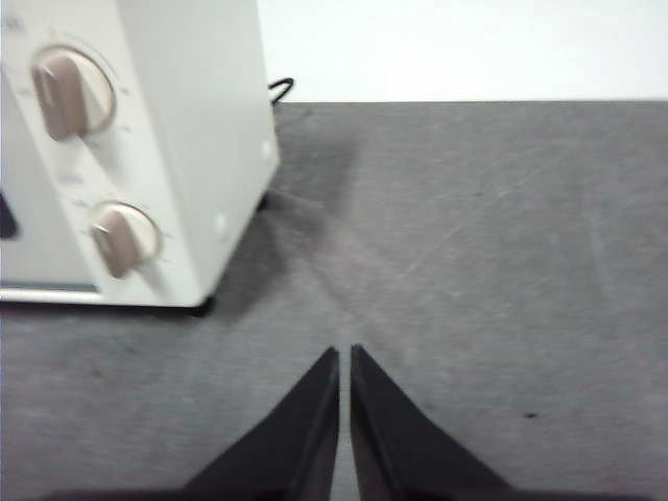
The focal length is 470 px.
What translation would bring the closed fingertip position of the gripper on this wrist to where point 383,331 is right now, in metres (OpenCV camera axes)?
(0.024, 0.021, 0.166)

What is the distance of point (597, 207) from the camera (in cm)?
40.1

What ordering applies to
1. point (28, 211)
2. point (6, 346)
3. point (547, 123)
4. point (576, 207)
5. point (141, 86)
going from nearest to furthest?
point (141, 86) < point (28, 211) < point (6, 346) < point (576, 207) < point (547, 123)

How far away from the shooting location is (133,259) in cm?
24.7

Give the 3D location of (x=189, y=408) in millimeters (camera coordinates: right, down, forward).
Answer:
(-80, 84, 249)

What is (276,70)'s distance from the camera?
66.8 cm

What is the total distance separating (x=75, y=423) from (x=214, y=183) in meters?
0.148

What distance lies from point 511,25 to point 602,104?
0.528ft

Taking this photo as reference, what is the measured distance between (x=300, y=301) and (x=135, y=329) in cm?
10.6

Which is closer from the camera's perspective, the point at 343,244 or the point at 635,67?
the point at 343,244

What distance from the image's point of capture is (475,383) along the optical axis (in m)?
0.253

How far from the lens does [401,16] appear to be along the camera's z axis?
1.997 feet

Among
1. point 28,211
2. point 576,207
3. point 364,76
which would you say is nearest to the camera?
point 28,211

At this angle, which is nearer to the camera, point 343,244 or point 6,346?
point 6,346

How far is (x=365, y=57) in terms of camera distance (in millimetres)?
643

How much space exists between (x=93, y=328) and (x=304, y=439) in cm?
27.3

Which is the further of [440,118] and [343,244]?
[440,118]

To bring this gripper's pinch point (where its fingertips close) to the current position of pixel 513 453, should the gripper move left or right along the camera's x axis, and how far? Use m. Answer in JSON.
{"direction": "right", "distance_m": 0.078}

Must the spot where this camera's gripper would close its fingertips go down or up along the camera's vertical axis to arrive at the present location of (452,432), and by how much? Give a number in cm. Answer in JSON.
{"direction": "down", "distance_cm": 6.0}

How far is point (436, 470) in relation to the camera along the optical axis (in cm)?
7.0

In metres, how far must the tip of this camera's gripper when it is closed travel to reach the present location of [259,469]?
0.055

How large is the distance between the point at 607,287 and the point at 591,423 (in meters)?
0.116

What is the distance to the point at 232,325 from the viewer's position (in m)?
0.300

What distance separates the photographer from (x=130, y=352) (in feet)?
0.932

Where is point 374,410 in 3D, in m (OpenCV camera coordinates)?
(0.006, 0.030, 0.088)

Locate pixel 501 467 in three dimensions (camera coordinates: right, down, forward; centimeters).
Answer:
(7.2, 9.9, 21.4)

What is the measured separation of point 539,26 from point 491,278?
42.6 centimetres
